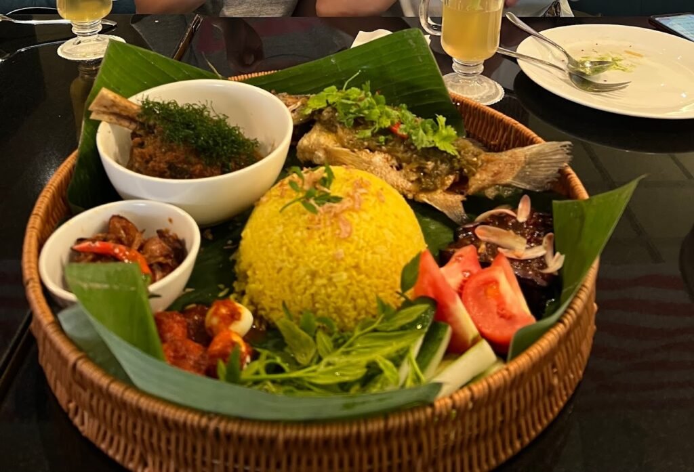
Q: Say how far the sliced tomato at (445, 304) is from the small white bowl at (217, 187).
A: Just about 18.3 cm.
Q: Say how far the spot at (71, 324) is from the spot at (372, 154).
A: Just about 30.4 cm.
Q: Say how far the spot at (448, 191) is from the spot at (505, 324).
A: Just about 18.1 cm.
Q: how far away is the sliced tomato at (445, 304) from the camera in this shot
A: Roughly 58.7 cm.
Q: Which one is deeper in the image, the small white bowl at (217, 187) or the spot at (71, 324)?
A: The small white bowl at (217, 187) lies farther out.
